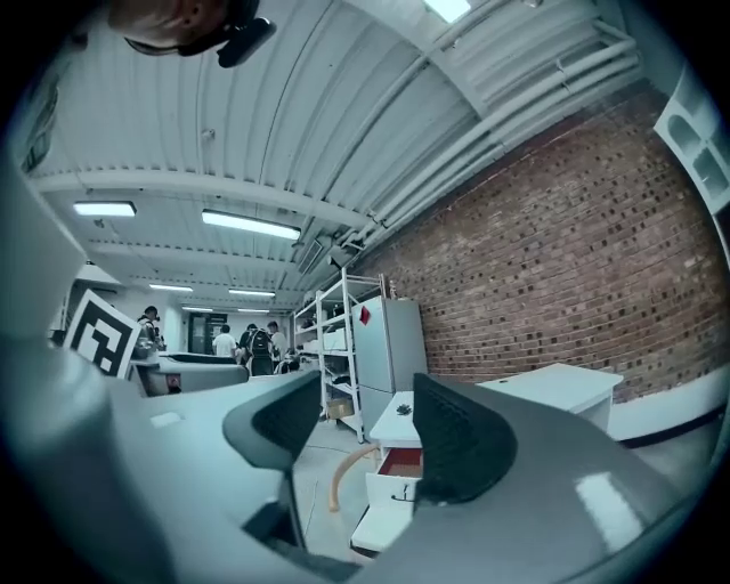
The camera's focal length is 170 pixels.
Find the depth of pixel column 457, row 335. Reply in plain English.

From where the picture was taken, pixel column 457, row 335 is about 1.371 m away.

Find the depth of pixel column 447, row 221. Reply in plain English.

From where the picture was taken, pixel column 447, row 221 is about 1.515 m away.

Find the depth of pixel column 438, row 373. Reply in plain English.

From where the picture was taken, pixel column 438, row 373 is about 1.481 m away.

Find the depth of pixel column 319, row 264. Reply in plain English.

From where the picture was taken, pixel column 319, row 264 is about 2.903 m away.

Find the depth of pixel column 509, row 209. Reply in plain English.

From where the picture was taken, pixel column 509, row 209 is about 1.042 m away.

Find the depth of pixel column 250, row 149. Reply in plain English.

From where the picture was taken, pixel column 250, row 149 is about 1.116 m away.

